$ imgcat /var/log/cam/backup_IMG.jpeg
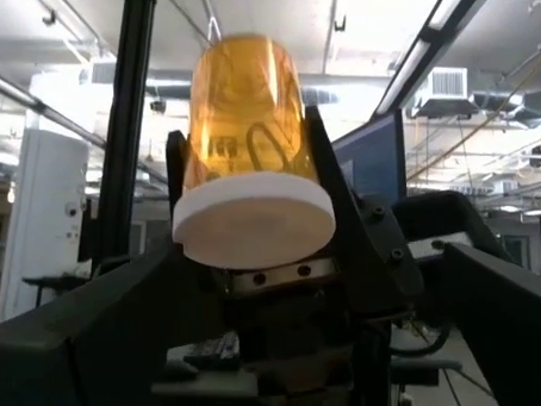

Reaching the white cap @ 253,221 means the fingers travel 1.7cm left, 1.5cm up and 0.7cm back.
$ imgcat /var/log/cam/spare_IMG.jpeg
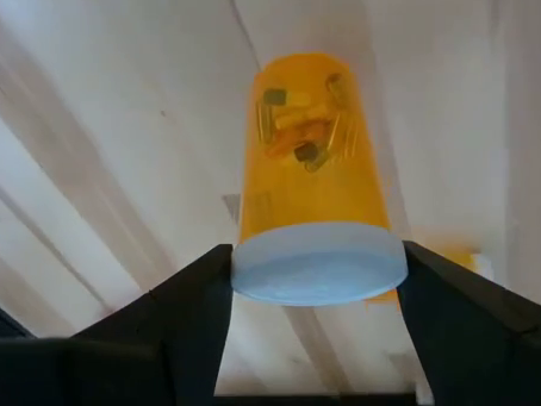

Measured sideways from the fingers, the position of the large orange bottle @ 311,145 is 0.2cm left.
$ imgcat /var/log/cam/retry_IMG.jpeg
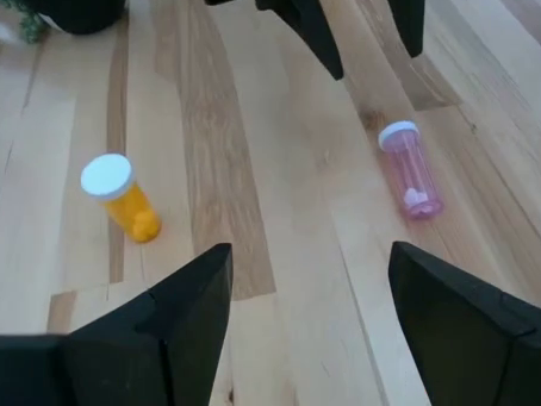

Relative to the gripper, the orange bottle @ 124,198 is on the left.
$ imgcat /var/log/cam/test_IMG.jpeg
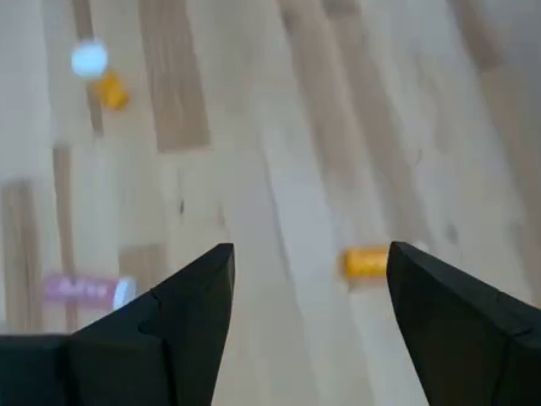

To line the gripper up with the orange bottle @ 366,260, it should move 5.9cm right and 10.2cm down.
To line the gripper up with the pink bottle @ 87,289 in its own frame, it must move 12.2cm down.
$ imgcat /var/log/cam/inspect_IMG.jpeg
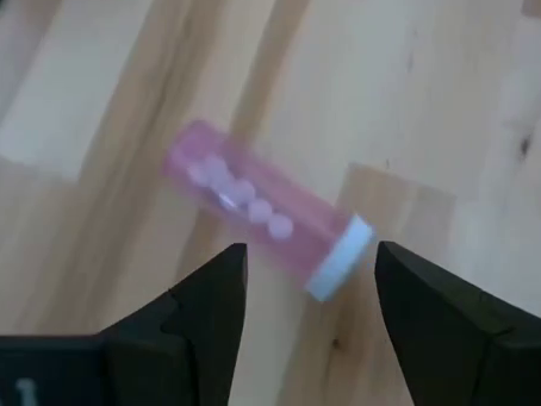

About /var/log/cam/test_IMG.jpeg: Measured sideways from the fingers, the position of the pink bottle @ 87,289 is 16.0cm left.
